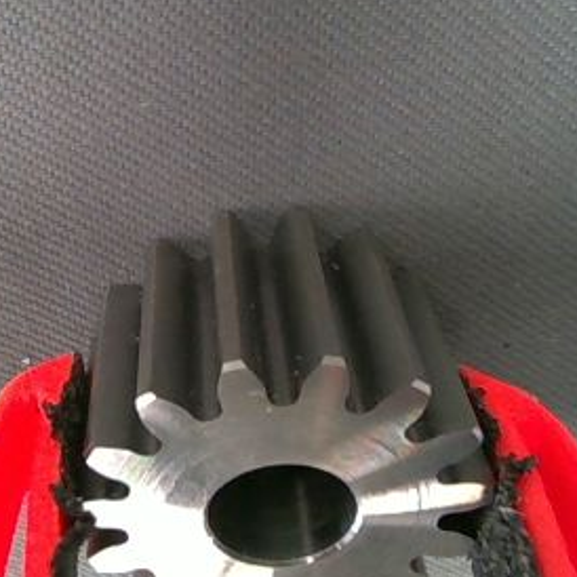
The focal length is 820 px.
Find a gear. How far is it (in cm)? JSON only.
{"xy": [283, 449], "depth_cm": 7.5}
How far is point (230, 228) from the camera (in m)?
0.085
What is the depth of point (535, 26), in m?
0.080
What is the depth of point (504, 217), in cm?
9.1
